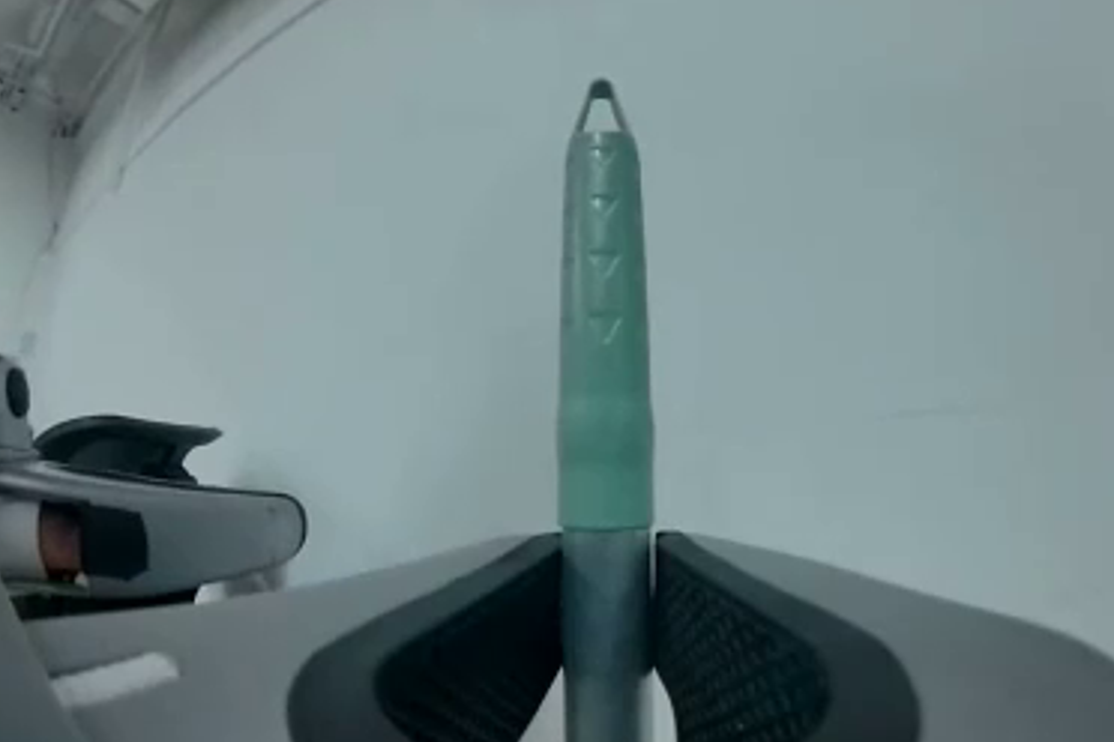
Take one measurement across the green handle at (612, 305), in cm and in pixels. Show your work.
True size ≈ 1.8 cm
Edges: (564, 305), (645, 305)
Size in pixels = 645 − 564 = 81 px
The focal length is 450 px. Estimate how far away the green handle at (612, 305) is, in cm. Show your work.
Depth = focal length × true size ÷ size in pixels = 450 × 1.8 ÷ 81 = 10.0 cm
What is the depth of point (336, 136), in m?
0.606
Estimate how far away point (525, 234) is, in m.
0.479
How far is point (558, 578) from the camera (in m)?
0.096
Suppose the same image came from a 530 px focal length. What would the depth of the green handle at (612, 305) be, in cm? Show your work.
Depth = focal length × true size ÷ size in pixels = 530 × 1.8 ÷ 81 = 11.8 cm
